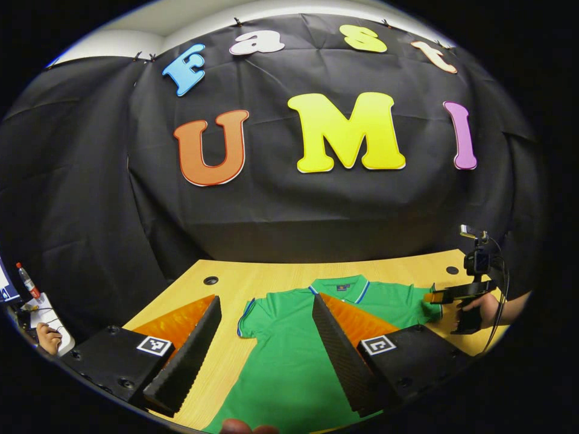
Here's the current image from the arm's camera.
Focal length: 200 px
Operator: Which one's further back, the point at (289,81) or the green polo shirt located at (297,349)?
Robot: The point at (289,81)
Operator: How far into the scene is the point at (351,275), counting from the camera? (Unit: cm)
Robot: Approximately 54.6 centimeters
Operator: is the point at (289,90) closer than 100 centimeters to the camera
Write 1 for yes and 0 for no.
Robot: 1
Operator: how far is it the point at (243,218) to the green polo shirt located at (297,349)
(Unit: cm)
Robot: Approximately 48.0 centimeters
